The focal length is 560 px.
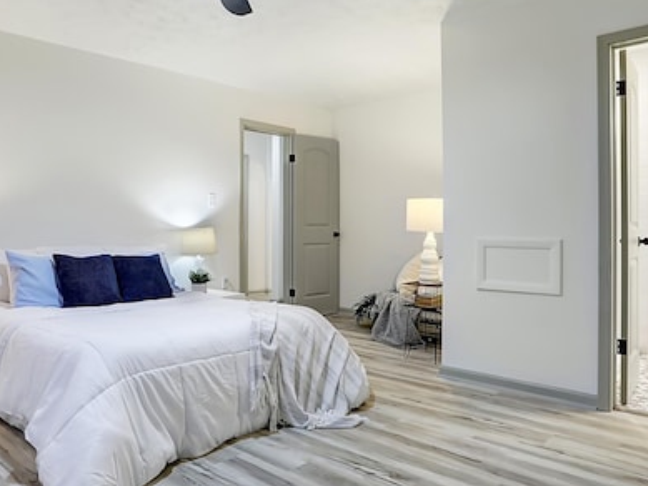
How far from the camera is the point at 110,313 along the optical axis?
316 cm

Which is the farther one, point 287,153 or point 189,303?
point 287,153

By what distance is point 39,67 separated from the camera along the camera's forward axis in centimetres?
408

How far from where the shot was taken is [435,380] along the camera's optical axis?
13.3 feet

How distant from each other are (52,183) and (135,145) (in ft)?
2.82

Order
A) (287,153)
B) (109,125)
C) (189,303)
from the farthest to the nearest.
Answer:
1. (287,153)
2. (109,125)
3. (189,303)

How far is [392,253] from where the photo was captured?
6.42 meters

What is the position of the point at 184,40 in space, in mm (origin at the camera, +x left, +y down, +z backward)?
(1100, -1589, -4228)

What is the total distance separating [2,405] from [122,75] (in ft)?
9.89

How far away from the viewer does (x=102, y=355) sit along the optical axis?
228 cm

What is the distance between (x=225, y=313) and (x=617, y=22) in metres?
2.78

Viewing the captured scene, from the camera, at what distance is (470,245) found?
3.95 metres

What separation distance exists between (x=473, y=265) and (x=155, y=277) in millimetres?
2225

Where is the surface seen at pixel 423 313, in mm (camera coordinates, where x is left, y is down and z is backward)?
(-863, 625, -5129)

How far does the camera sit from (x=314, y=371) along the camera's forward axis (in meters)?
3.18

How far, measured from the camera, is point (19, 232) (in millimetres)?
3991

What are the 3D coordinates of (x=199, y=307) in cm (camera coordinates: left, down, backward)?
(78, 40, -341)

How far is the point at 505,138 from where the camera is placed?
3.79 metres

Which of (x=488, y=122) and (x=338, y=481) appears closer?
(x=338, y=481)

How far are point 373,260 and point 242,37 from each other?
10.5ft

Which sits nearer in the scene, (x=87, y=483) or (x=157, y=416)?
(x=87, y=483)

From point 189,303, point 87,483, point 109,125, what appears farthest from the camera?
point 109,125

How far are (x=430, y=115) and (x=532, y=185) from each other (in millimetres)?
2572
